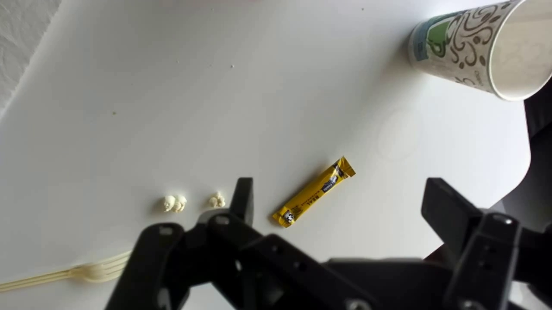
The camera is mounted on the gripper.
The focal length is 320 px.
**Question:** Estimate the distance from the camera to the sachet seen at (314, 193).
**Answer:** 366mm

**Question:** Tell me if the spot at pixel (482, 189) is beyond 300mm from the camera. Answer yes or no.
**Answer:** yes

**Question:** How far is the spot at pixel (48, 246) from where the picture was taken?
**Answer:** 299mm

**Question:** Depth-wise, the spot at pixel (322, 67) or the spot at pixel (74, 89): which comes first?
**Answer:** the spot at pixel (74, 89)

